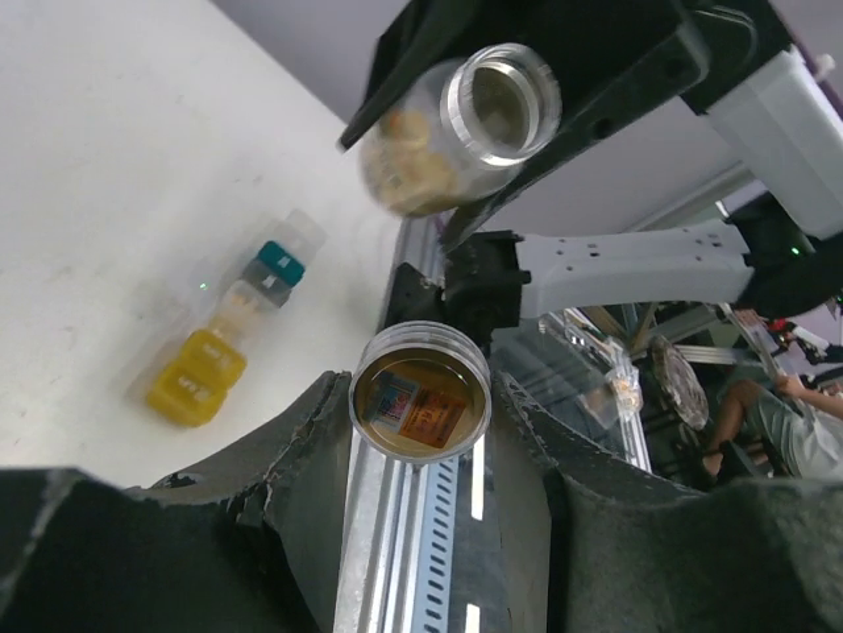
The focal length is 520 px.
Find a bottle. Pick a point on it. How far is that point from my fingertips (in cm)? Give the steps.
Where the fingertips would meet: at (422, 384), depth ≈ 14.9 cm
Bottle: at (478, 115), depth ≈ 16.3 cm
Forward = object depth - fingertip depth = 16.3 - 14.9 = 1.4 cm
Right of the fingertips ≈ 1.8 cm
Down from the fingertips ≈ -8.3 cm
Total distance = sqrt(forward^2 + right^2 + down^2) = sqrt(1.4^2 + 1.8^2 + (-8.3)^2) = 8.6 cm
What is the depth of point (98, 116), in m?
0.391
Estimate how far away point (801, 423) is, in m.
2.366
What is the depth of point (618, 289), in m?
0.449
